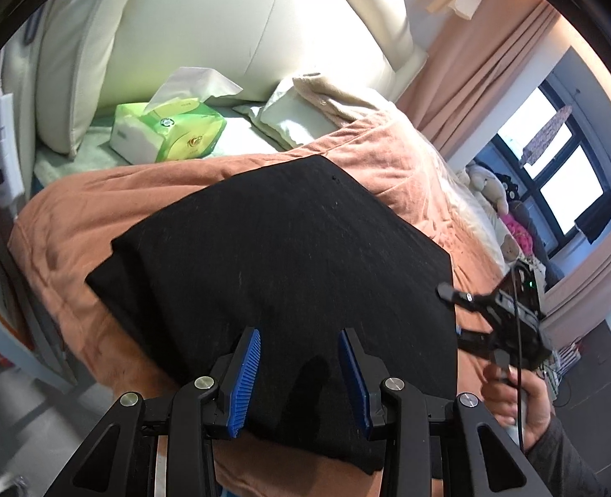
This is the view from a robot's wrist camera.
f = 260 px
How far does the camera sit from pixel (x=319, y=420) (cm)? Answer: Roughly 11.7 cm from the viewpoint.
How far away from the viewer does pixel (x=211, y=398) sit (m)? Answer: It's about 0.068 m away.
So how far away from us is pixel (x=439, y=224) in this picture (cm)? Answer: Maybe 66.8 cm.
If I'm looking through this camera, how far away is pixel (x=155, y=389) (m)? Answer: It's 0.122 m away.
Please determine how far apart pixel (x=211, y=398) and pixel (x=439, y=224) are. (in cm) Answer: Roughly 74.0 cm in a straight line.
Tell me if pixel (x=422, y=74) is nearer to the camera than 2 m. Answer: yes
